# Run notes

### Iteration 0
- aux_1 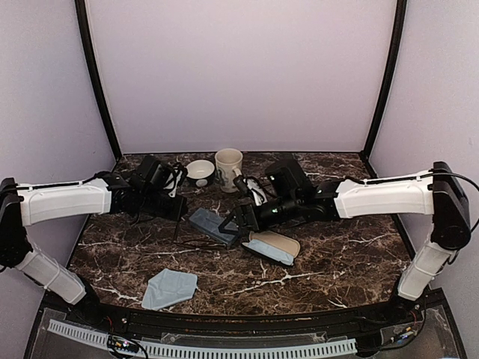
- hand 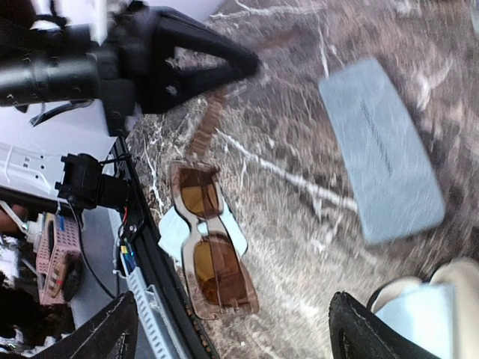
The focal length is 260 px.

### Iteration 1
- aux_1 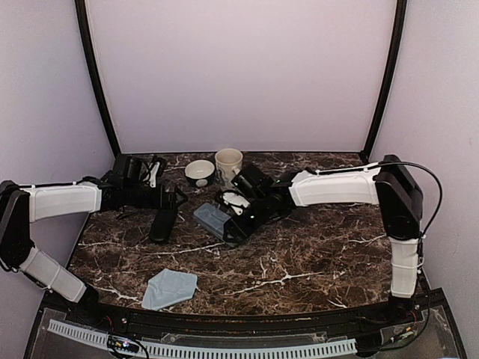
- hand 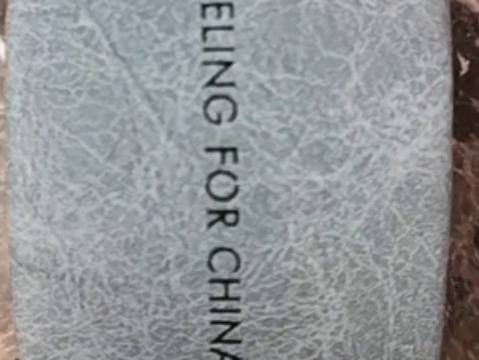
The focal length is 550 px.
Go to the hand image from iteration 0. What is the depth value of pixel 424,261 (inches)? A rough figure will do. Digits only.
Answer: 6
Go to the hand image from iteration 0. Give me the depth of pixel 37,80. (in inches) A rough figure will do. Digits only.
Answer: 5
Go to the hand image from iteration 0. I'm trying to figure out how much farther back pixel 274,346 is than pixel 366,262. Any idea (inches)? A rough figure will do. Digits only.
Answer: 1
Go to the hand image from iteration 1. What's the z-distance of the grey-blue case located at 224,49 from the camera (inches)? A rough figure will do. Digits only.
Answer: 3
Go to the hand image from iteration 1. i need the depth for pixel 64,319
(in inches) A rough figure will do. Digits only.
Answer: 3
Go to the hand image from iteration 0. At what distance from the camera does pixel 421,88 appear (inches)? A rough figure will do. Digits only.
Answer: 7
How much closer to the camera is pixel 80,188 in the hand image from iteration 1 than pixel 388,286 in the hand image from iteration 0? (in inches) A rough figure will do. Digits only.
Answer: 3
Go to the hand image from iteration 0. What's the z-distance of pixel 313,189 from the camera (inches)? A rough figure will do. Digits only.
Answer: 10
